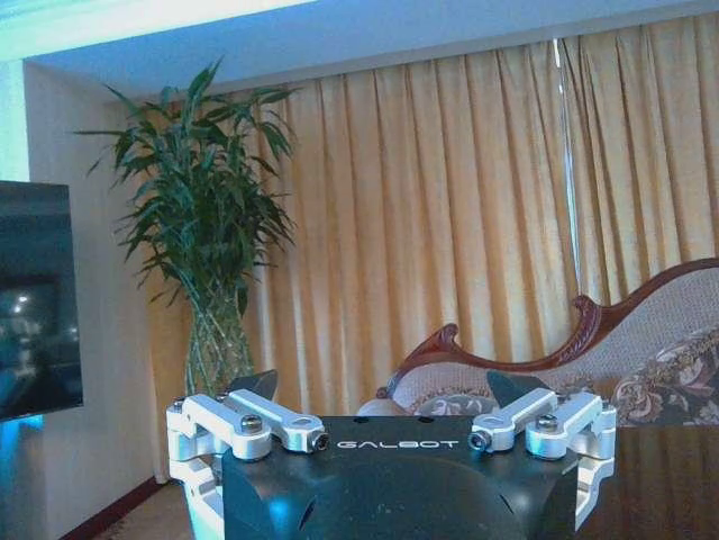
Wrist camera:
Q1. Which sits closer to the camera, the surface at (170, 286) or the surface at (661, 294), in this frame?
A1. the surface at (661, 294)

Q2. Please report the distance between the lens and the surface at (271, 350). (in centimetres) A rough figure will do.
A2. about 257 cm

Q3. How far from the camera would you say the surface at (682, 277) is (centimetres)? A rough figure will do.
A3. about 178 cm

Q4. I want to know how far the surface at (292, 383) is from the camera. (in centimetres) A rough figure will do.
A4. about 254 cm

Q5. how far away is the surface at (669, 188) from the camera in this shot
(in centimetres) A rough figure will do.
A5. about 230 cm

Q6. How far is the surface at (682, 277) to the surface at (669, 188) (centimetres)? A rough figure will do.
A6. about 76 cm

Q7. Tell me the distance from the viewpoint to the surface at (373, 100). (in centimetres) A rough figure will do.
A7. about 254 cm

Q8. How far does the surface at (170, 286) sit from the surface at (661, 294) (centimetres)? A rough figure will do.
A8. about 251 cm

